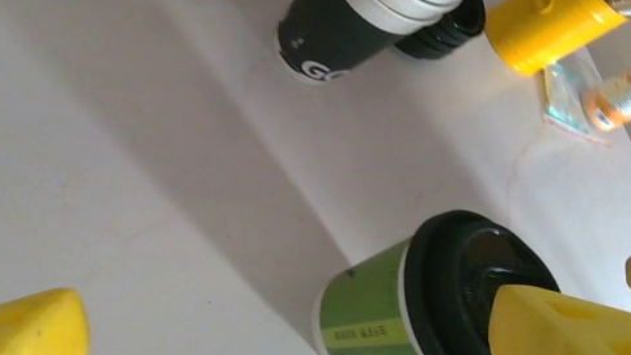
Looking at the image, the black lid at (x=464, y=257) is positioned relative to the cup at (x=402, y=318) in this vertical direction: up.
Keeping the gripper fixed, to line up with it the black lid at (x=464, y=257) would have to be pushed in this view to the left.
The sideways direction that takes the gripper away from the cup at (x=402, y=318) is left.
